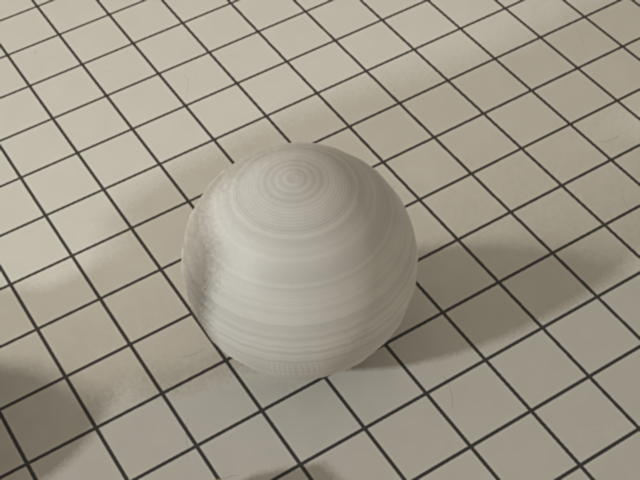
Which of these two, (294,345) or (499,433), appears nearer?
(294,345)

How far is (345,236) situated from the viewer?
31.3cm

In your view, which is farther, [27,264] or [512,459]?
[27,264]

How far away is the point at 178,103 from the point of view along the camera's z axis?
1.440 ft

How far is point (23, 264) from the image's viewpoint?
39.1 centimetres

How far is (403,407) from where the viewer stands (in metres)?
0.348

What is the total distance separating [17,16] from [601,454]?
0.284 m

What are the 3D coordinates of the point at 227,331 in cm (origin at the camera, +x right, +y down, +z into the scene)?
(-2.5, 2.4, 32.3)

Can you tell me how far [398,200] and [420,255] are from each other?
0.181ft

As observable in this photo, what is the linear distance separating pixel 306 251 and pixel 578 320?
0.334 feet

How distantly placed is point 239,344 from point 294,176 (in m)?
0.047

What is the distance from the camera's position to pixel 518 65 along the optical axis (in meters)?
0.445

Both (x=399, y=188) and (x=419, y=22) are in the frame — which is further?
(x=419, y=22)

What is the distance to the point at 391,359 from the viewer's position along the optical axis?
1.181 ft

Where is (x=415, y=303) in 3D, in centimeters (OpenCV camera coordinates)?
(2.9, 2.0, 37.3)

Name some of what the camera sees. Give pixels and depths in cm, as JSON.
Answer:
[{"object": "ball", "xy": [299, 260], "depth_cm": 31.0}]

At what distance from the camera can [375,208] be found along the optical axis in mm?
321

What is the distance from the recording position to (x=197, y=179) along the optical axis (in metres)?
0.413
